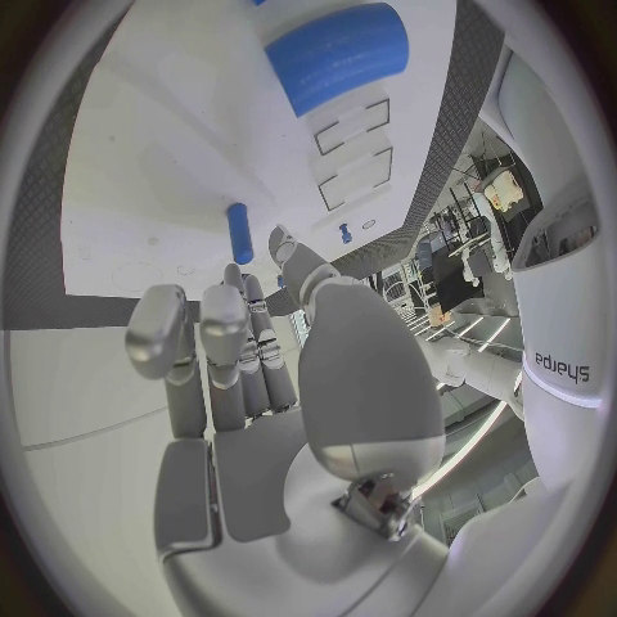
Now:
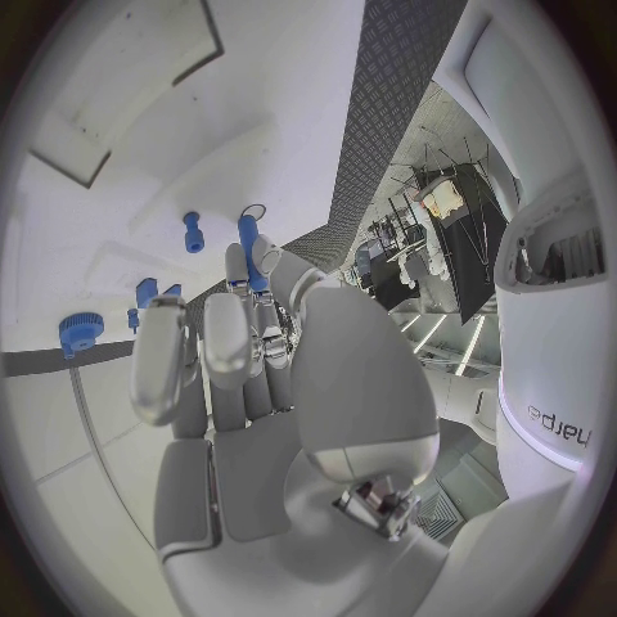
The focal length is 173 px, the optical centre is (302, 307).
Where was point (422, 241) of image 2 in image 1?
[485, 234]
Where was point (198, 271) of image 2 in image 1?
[323, 254]
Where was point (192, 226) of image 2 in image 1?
[344, 228]
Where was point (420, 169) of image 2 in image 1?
[480, 157]
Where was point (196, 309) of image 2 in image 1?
hidden
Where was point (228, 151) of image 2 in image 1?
[367, 196]
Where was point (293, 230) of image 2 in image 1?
[382, 231]
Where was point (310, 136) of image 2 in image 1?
[401, 186]
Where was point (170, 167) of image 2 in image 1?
[344, 202]
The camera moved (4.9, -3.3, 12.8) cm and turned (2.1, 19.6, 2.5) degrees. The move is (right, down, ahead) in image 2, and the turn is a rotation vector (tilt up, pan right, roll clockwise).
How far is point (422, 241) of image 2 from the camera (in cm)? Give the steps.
Same point in image 1: (485, 234)
Lens distortion: too large to triangulate
Depth ~ 208.8 cm
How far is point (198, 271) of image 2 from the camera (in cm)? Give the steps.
Same point in image 1: (323, 254)
Lens distortion: too large to triangulate
Depth ~ 17.7 cm
